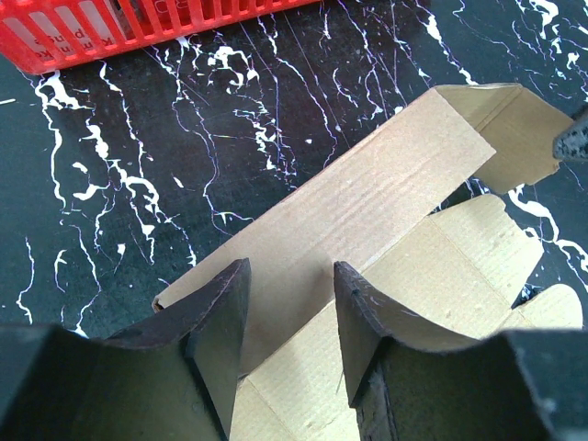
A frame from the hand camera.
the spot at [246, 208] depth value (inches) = 10.1
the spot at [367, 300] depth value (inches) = 3.9
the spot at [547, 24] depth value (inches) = 13.5
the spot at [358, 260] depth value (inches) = 6.3
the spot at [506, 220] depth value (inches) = 10.4
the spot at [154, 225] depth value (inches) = 9.6
